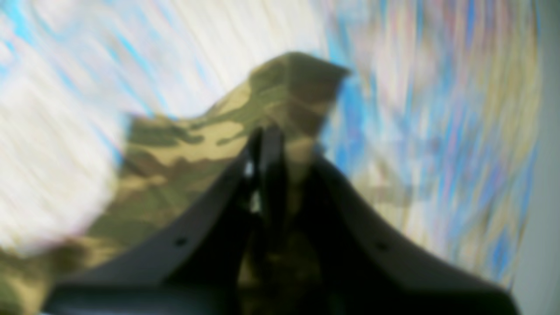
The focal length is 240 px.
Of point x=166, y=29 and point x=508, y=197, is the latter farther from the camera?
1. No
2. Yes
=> 2. Yes
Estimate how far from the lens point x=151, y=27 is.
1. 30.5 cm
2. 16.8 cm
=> 2. 16.8 cm
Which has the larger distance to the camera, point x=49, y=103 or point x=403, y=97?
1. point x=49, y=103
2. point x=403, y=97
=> 2. point x=403, y=97
